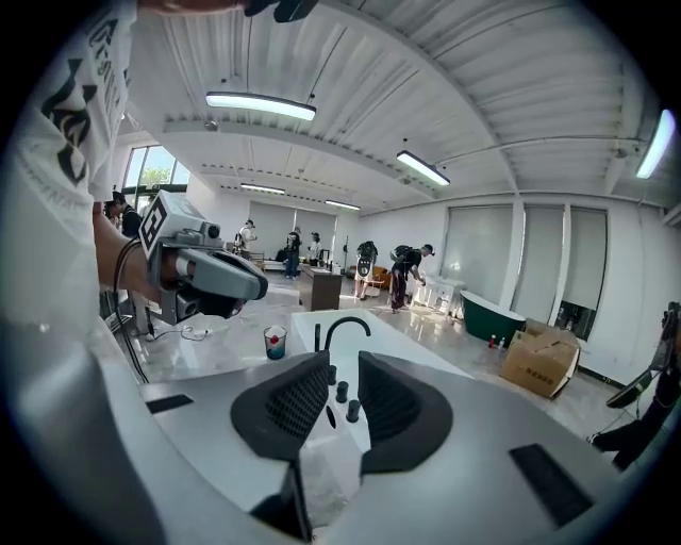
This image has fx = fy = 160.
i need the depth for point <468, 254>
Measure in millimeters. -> 3131 mm.
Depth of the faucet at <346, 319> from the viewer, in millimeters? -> 717 mm.
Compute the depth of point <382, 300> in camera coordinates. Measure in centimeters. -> 405.9 cm.
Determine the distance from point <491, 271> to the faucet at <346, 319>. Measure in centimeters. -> 366.1 cm.
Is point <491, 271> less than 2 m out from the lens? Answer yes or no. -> No.
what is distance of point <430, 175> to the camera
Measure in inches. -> 86.5 in.
